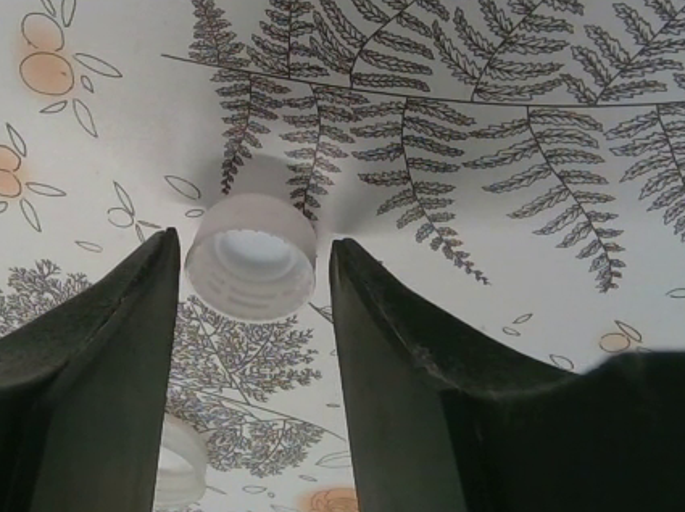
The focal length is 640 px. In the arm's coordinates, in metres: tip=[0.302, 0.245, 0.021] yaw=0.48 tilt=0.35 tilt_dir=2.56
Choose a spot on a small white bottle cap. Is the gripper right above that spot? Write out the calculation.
Small white bottle cap: pixel (252, 253)
Going straight down, the gripper lands at: (253, 247)
Gap right in the image ≈ 0.000 m
Gap up in the image ≈ -0.002 m
Image right, in the arm's axes = (cos(yaw), sin(yaw)) = (cos(0.48), sin(0.48)) = (0.887, 0.462)
Image up, in the arm's axes = (-sin(yaw), cos(yaw)) = (-0.462, 0.887)
Move = gap right * image right + gap up * image up = 0.000 * (0.887, 0.462) + (-0.002) * (-0.462, 0.887) = (0.001, -0.002) m
Goal = tip + move = (0.302, 0.245) + (0.001, -0.002) = (0.303, 0.243) m
Distance to move = sqrt(0.001^2 + (-0.002)^2) = 0.002 m
Lined up (within 0.02 m)? 0.002 < 0.02, so yes
